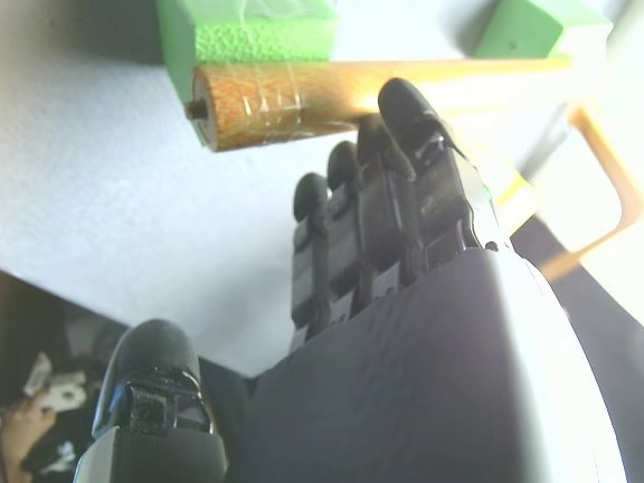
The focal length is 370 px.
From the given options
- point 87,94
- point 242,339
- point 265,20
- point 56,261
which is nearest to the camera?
point 265,20

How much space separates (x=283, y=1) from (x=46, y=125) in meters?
0.141

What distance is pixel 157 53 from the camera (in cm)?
19.3

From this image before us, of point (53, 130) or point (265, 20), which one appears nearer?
point (265, 20)

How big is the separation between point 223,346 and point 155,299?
7.61 inches

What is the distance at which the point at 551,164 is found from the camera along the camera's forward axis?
1.749 feet

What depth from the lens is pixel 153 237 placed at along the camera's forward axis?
0.967 ft

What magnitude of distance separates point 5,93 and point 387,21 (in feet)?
0.718

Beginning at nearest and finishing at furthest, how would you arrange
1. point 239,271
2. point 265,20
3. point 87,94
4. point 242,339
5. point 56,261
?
point 265,20 < point 87,94 < point 56,261 < point 239,271 < point 242,339

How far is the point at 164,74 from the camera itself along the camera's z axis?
0.667ft

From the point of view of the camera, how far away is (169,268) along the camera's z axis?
1.108ft

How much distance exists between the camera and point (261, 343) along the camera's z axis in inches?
23.21

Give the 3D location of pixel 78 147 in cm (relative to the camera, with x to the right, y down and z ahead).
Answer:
(-13.4, -5.2, 21.0)

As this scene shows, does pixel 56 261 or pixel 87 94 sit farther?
pixel 56 261

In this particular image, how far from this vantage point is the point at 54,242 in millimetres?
251

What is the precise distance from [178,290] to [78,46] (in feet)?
0.797

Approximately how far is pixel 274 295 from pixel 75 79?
1.118 feet

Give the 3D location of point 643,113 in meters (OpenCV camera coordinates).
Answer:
(0.364, -0.145, 0.403)

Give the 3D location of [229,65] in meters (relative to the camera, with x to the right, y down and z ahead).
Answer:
(-0.031, -0.058, 0.127)

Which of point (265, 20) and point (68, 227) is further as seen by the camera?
point (68, 227)

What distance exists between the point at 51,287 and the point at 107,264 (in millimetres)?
42

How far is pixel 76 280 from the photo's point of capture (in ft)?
0.953

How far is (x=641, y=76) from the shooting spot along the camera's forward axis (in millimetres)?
389
